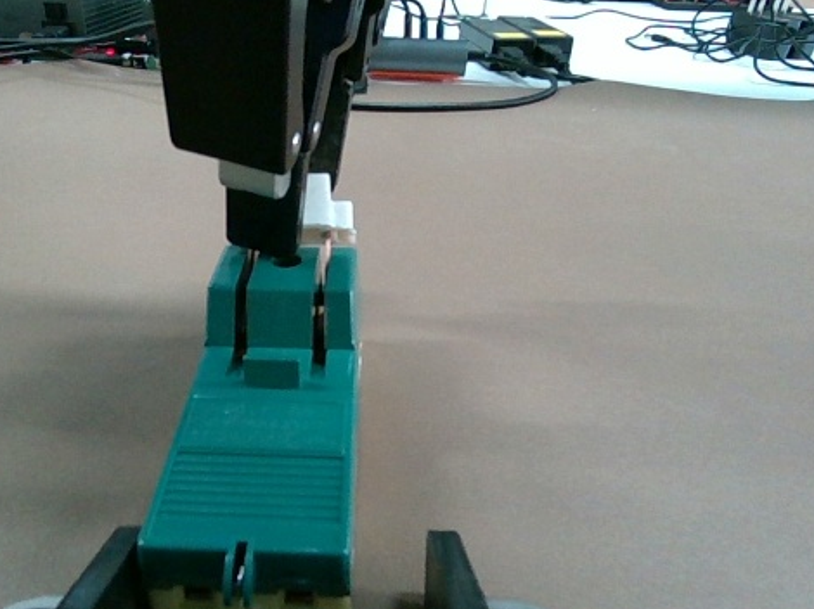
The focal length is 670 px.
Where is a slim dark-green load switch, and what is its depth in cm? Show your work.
Position in the image: (262, 476)
Edge pixels: (178, 422), (356, 429)
Size in pixels = sqrt((356 - 178)^2 + (429 - 422)^2) = 178 px
True size ≈ 4.3 cm
Depth = focal length * true size / size in pixels = 670 * 4.3 / 178 = 16.2 cm
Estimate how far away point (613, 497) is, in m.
0.184
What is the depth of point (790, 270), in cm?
29.8
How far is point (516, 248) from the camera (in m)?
0.313
